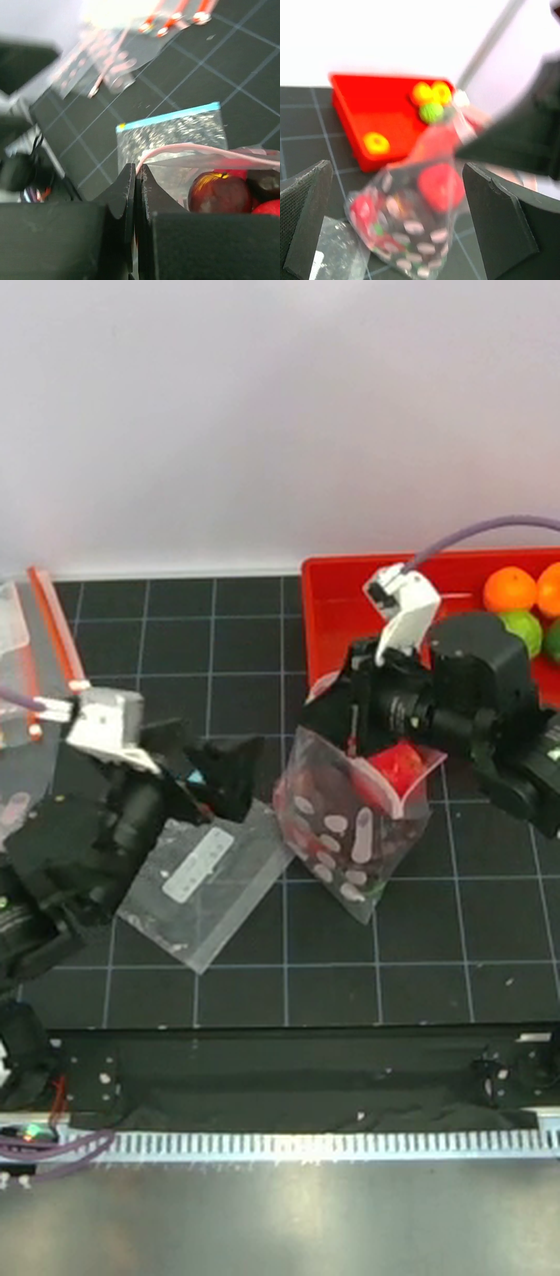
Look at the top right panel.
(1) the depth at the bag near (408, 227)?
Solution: 33.3 cm
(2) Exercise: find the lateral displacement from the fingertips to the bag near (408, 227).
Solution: right 1.2 cm
